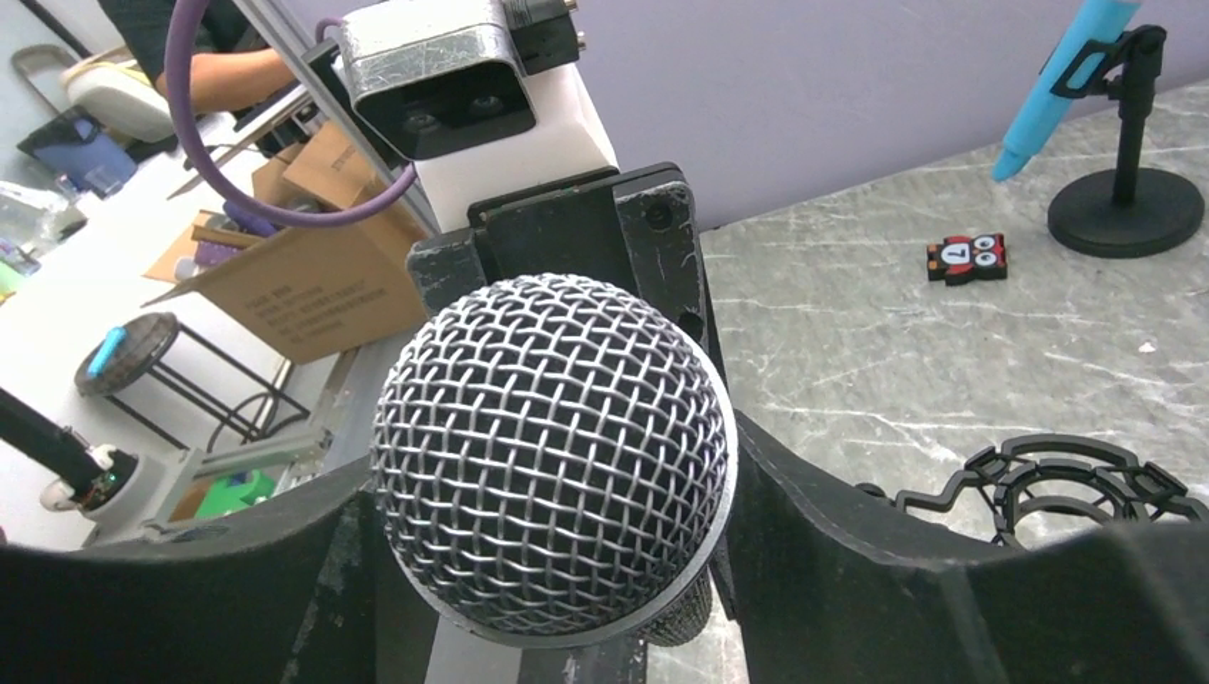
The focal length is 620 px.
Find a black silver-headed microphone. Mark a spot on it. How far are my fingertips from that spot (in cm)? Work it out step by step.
Where the fingertips would meet: pixel (591, 417), depth: about 14.9 cm
Black silver-headed microphone: pixel (556, 435), depth: about 7.6 cm
Ahead = object depth - fingertip depth = 7.6 - 14.9 = -7.3 cm
Right of the fingertips: about -0.2 cm
Down from the fingertips: about -0.7 cm
Total distance = sqrt(ahead^2 + right^2 + down^2) = sqrt((-7.3)^2 + (-0.2)^2 + (-0.7)^2) = 7.3 cm
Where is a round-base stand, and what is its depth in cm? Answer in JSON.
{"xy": [1105, 228], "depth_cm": 57.1}
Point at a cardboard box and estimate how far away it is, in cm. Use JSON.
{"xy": [317, 291], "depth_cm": 95.3}
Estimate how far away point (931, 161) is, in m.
0.794
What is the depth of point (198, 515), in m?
0.929
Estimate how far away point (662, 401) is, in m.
0.082
